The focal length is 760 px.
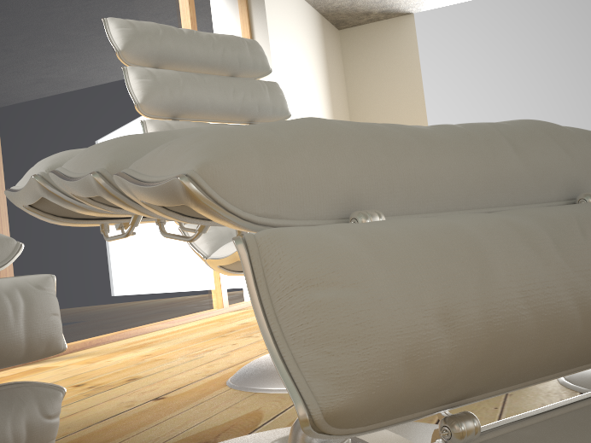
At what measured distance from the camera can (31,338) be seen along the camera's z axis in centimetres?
105

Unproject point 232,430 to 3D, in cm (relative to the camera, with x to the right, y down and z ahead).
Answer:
(-11, 36, 129)

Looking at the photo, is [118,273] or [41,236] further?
[118,273]

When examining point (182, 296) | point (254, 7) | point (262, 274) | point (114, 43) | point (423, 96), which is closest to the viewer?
point (262, 274)

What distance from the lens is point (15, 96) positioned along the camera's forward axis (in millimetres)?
2949

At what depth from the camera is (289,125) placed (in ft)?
1.92

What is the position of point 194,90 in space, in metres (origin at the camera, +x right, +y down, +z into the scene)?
(-0.27, -0.35, 2.00)

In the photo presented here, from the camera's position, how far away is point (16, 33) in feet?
9.86

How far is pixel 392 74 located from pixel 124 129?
414 cm

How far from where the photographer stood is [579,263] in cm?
54

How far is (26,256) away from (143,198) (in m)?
2.50

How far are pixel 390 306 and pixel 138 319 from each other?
3.29 meters

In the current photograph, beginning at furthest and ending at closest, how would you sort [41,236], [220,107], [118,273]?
[118,273] → [41,236] → [220,107]

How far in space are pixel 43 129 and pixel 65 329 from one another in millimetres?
829

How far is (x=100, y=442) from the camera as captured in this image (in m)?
1.31

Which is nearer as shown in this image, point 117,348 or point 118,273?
point 117,348

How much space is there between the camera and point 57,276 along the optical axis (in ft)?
10.0

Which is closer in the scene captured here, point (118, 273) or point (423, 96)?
point (118, 273)

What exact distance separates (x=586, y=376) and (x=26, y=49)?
2545 mm

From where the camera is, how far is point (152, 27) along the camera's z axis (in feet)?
6.63

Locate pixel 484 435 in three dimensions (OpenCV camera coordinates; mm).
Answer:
(131, 148, 530)

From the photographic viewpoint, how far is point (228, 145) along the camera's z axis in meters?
0.53

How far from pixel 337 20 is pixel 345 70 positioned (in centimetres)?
53
